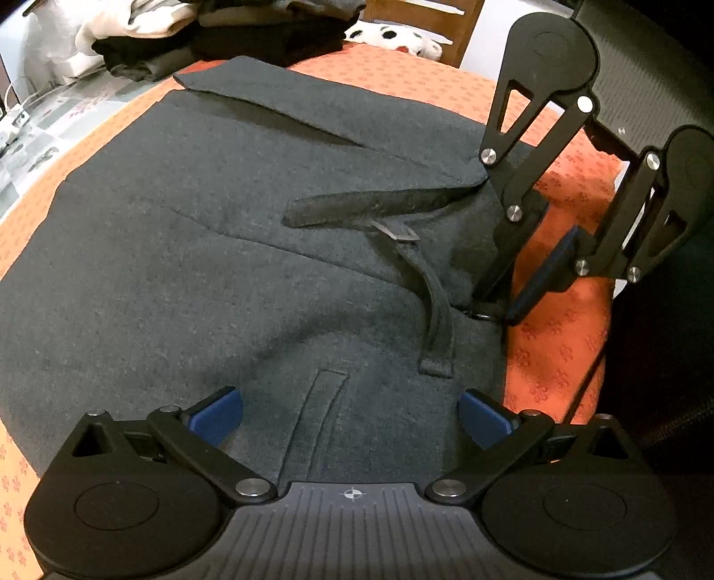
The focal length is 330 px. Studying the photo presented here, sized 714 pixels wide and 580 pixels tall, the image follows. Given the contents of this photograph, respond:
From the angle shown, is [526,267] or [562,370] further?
[526,267]

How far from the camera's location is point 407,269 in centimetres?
18.2

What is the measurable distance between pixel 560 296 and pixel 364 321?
137 millimetres

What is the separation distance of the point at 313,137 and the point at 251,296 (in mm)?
140

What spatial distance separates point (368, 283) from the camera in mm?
177

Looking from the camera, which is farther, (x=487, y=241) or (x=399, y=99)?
(x=399, y=99)

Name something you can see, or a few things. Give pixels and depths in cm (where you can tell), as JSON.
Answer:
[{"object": "wooden chair", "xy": [424, 18]}, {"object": "orange tablecloth", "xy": [558, 321], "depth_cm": 18.5}, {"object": "pocket slit", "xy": [312, 428], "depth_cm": 13.9}, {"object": "dark grey garment", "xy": [200, 250], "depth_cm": 17.9}]

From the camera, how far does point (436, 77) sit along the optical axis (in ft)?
1.118

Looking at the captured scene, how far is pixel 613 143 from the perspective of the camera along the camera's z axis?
4.26 inches

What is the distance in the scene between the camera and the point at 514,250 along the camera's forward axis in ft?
0.479

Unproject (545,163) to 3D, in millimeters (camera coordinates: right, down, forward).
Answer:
(85, -65, 118)

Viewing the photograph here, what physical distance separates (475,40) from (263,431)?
1.095 meters

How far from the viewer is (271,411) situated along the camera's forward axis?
0.471 ft

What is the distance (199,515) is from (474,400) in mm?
114

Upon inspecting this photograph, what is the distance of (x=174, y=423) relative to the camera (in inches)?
3.30

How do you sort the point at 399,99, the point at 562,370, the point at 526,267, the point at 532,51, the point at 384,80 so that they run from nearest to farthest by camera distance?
the point at 532,51, the point at 562,370, the point at 526,267, the point at 399,99, the point at 384,80

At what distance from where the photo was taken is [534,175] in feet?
0.406

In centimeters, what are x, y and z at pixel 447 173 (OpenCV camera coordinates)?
(6.6, -9.6, 21.2)
